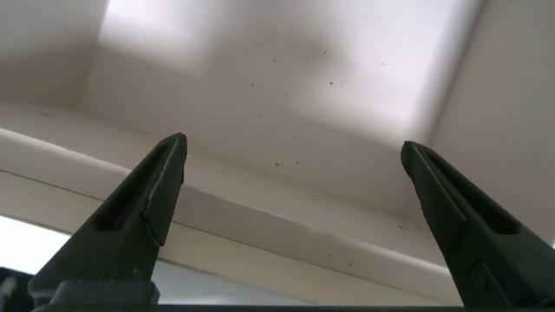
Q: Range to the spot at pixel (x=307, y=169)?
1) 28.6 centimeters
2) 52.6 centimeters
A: 1) 28.6 centimeters
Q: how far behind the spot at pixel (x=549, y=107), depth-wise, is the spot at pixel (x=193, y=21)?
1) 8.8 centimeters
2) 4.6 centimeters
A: 1) 8.8 centimeters
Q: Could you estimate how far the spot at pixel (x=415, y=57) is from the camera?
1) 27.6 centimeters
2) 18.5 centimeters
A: 1) 27.6 centimeters
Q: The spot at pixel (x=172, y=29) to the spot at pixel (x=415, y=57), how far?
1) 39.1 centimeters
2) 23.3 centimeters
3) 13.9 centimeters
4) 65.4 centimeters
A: 2) 23.3 centimeters
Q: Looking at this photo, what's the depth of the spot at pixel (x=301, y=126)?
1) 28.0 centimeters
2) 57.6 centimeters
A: 1) 28.0 centimeters
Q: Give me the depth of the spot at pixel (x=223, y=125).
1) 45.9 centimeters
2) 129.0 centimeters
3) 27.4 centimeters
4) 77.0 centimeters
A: 3) 27.4 centimeters
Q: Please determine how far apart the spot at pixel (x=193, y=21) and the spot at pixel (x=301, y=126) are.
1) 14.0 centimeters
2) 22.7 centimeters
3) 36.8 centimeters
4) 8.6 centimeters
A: 1) 14.0 centimeters
